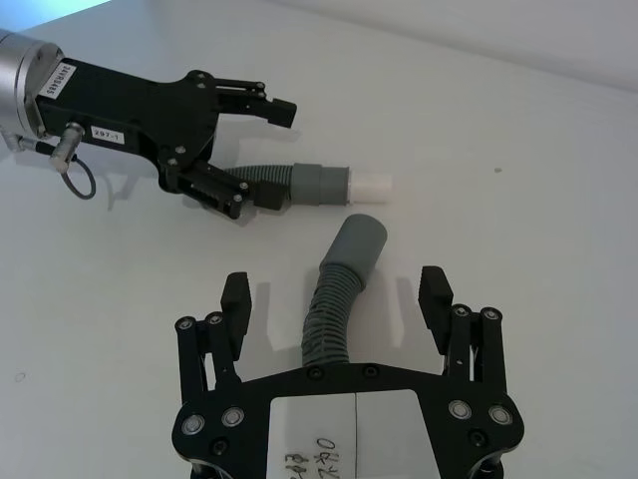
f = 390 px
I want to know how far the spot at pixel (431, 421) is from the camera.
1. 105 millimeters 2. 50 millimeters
1.
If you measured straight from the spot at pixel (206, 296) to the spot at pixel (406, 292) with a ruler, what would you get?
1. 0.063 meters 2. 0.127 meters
2.
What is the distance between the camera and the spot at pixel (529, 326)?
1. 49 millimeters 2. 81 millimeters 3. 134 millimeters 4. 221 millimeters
4.
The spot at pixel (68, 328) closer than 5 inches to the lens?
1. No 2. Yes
1.
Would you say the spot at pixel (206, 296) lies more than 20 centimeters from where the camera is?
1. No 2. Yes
2.
